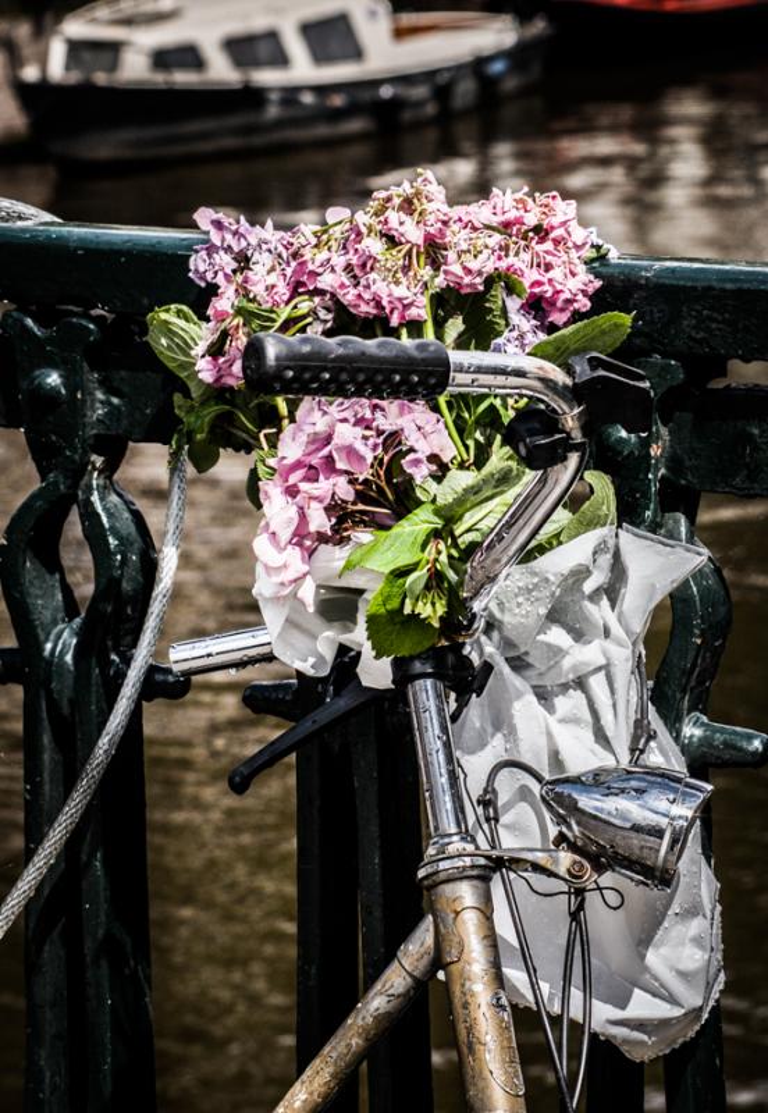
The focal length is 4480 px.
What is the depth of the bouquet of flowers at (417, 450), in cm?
275.2
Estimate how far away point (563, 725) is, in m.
2.73
